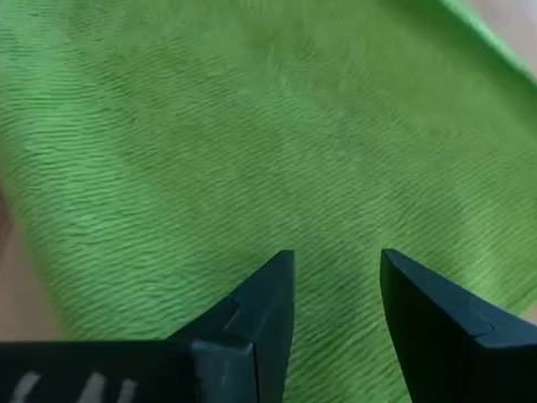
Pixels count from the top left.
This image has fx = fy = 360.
Before grasping the green towel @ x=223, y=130, should you move the gripper right? Reply YES or NO.
NO

